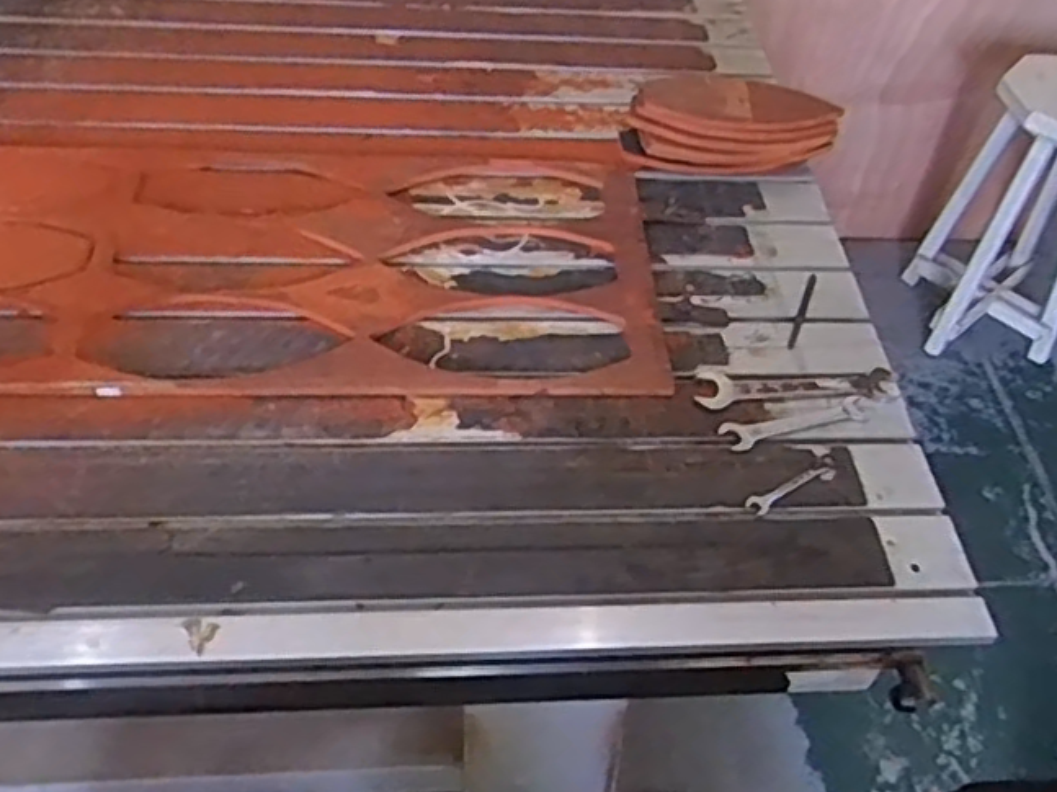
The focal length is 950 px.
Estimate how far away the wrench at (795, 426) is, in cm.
110.4
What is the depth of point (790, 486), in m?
1.042
